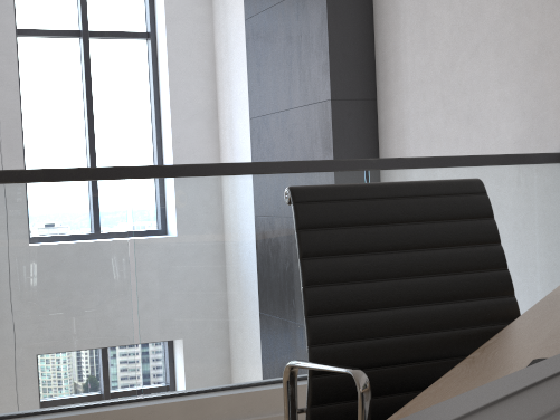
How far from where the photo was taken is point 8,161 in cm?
861

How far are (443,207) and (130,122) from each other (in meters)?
7.63

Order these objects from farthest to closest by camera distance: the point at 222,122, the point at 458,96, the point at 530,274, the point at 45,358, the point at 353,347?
the point at 222,122, the point at 458,96, the point at 530,274, the point at 45,358, the point at 353,347

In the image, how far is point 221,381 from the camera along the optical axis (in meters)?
3.93

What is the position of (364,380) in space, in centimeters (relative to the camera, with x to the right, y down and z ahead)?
(14, 28, 159)

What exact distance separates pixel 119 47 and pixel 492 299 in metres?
7.80

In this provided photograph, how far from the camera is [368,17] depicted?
6.22 metres

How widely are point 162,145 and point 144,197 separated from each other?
5.66 meters

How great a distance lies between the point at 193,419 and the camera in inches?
149

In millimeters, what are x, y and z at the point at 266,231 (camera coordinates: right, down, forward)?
(-53, 89, 4003)

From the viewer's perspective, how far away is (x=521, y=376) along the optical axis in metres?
0.31

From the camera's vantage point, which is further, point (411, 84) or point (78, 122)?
point (78, 122)

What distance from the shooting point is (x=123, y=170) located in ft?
12.4

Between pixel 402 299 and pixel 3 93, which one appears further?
pixel 3 93

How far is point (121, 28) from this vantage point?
943 centimetres

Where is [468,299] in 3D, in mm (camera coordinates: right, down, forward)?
(392, 187, 2034)

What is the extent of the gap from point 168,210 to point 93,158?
18.1 ft

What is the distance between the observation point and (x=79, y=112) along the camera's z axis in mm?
9287

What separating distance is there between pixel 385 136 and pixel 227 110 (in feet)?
10.1

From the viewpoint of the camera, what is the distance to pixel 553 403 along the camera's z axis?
276mm

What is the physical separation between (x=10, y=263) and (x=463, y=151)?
263cm

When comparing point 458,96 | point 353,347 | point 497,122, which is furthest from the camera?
point 458,96

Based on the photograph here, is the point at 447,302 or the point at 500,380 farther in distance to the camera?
the point at 447,302
